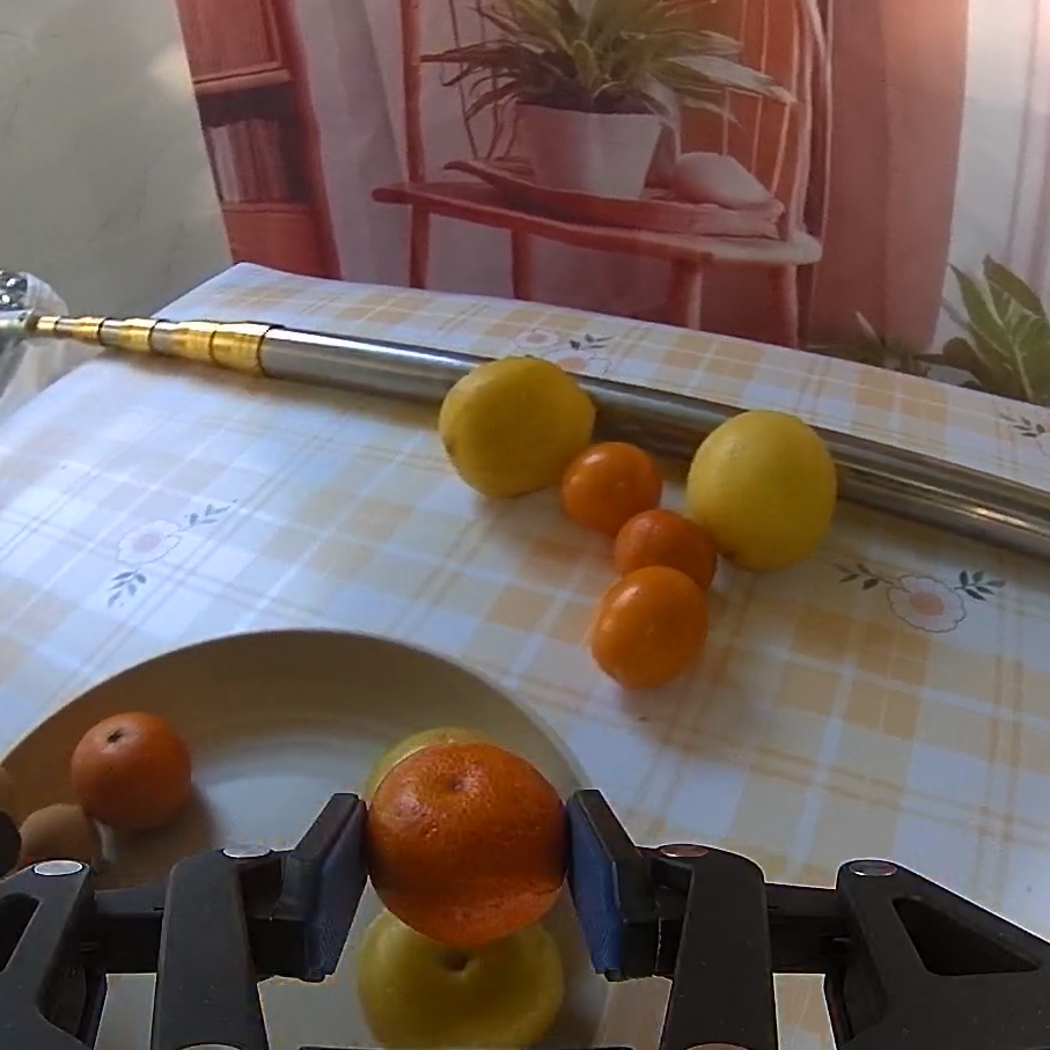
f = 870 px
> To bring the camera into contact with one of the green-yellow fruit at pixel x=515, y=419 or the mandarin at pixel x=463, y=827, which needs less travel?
the mandarin
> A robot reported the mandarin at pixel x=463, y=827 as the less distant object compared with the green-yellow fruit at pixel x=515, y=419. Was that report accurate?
yes
